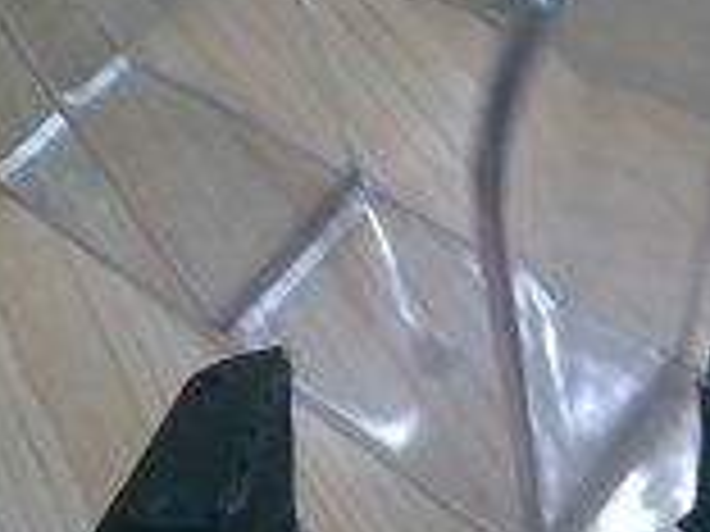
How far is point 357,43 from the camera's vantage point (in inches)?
9.58

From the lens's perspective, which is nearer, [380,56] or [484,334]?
[484,334]

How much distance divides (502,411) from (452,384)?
11 millimetres

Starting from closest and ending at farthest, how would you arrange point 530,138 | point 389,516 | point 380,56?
1. point 389,516
2. point 530,138
3. point 380,56

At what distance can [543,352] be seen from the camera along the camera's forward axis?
19.0cm

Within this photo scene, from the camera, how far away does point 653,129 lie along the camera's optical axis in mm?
212

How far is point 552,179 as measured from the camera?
0.690 ft

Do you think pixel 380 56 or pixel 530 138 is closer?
pixel 530 138

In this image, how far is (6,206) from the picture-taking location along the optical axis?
9.46 inches

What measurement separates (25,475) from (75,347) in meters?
0.029

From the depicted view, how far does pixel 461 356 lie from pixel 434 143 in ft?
0.176

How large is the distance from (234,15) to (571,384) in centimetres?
13.2

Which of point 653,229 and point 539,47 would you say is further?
point 539,47

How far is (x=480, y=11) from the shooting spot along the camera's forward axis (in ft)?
0.787

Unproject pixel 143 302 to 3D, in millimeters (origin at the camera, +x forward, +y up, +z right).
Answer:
(217, -8, -45)

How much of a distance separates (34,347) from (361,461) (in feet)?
0.260

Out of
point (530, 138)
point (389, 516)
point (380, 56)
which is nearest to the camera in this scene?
point (389, 516)

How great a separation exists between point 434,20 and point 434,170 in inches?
1.74

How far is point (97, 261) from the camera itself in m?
0.225

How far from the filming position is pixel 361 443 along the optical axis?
18.8cm

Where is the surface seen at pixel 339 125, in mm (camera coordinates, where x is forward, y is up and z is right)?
(231, 32, -3)

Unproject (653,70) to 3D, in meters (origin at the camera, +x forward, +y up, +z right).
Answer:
(0.220, 0.043, 0.066)

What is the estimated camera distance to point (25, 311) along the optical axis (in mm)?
223
